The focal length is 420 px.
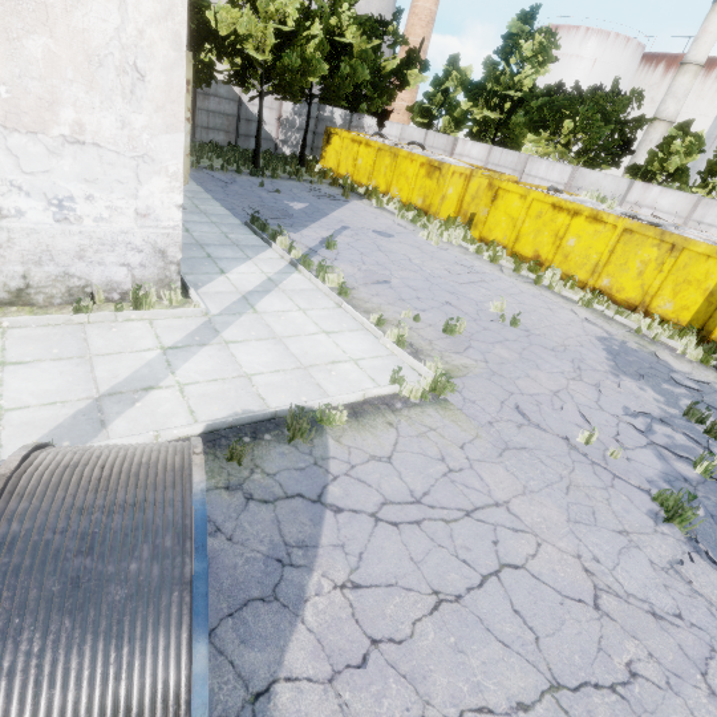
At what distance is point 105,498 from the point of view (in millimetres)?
1855

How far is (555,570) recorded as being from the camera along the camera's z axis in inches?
187

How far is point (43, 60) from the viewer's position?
5292 millimetres

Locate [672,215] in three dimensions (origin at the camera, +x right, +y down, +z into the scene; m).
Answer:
(13.81, -6.31, 19.50)

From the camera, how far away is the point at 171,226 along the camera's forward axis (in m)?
7.24

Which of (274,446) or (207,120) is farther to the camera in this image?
(207,120)

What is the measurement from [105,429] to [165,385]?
1.07 meters

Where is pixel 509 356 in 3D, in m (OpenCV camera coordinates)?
(3.21, -0.04, 9.31)

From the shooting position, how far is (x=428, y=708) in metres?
3.31

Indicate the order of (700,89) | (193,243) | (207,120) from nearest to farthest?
(193,243), (207,120), (700,89)

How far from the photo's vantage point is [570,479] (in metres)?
6.15

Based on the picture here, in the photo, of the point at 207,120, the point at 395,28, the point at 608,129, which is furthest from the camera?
the point at 395,28

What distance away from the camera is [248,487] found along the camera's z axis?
4.65m

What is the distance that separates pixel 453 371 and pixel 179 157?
19.7ft

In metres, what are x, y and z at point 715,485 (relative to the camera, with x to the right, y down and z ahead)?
(5.52, 1.97, 6.91)

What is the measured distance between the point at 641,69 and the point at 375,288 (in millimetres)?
96787

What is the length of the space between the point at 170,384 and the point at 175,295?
2.54 metres

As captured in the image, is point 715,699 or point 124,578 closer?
point 124,578

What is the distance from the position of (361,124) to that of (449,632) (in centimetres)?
3544

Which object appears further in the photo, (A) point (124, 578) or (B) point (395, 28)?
(B) point (395, 28)

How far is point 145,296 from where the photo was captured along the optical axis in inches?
287

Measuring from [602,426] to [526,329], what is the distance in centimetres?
382

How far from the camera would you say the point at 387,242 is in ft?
50.8
